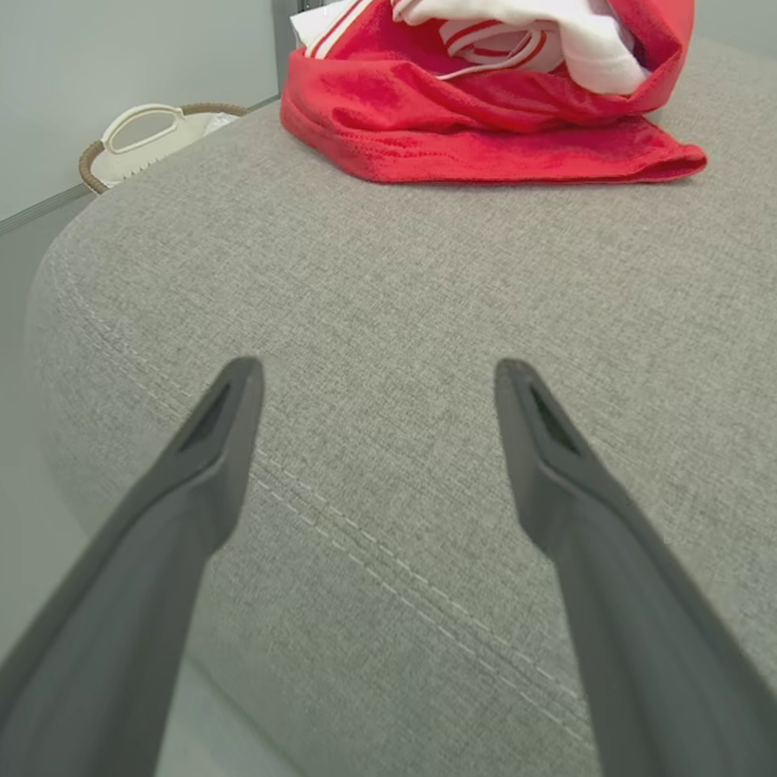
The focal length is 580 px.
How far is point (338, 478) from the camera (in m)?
0.181
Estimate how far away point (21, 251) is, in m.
0.692
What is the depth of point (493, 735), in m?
0.156
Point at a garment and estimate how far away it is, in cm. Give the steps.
Location: (422, 109)
Endpoints: (289, 61), (683, 61)
Size in the image = 683 - 289 = 394 px
True size ≈ 18.0 cm
Distance from the camera = focal length × true size / size in the image = 580 × 18.0 / 394 = 26.5 cm
